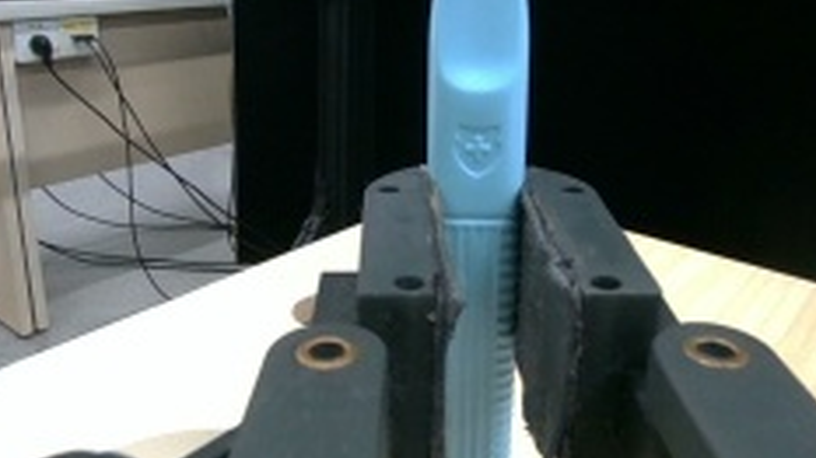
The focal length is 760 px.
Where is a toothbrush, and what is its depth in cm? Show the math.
Pixel: (478, 19)
Edges: (436, 178), (520, 178)
Apparent size = 520 - 436 = 84 px
Real size ~ 1.1 cm
Depth = focal length * real size / apparent size = 760 * 1.1 / 84 = 10.0 cm
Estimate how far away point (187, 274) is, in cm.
190.0
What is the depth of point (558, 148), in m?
1.27
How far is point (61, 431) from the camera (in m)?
0.35
